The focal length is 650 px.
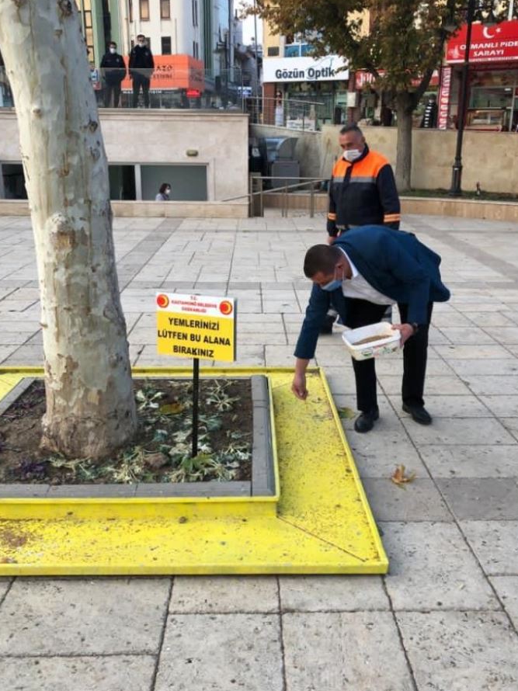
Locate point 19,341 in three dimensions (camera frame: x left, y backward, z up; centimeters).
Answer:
(220, -602, 4)

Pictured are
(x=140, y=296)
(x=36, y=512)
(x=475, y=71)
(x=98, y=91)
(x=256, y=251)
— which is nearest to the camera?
(x=36, y=512)

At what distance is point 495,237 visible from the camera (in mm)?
12401

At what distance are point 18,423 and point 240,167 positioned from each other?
1441 cm

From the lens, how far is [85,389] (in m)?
3.47

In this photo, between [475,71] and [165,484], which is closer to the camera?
[165,484]

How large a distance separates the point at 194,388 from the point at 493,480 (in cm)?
174

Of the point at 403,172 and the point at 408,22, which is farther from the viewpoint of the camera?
the point at 403,172

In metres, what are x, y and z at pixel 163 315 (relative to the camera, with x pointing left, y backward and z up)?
(0.49, -3.35, 0.15)

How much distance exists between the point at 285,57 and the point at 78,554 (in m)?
32.0

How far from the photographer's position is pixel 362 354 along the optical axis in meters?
3.41

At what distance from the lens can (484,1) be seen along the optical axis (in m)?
15.4

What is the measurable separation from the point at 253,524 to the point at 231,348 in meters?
0.85

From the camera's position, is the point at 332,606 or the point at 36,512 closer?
the point at 332,606

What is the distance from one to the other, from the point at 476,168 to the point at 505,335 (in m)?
11.8

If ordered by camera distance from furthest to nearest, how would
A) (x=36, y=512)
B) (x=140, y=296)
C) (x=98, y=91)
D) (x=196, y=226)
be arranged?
(x=98, y=91) > (x=196, y=226) > (x=140, y=296) > (x=36, y=512)

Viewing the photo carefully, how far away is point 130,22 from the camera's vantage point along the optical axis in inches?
1909

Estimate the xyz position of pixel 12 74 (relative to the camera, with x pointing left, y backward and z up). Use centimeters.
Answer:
(116, -310, 128)

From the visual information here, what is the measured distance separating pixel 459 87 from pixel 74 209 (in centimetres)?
2339

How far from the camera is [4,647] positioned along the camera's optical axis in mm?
2430

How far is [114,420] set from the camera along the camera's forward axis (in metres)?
3.57

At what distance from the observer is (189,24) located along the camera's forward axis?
161ft

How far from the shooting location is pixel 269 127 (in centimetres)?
2376
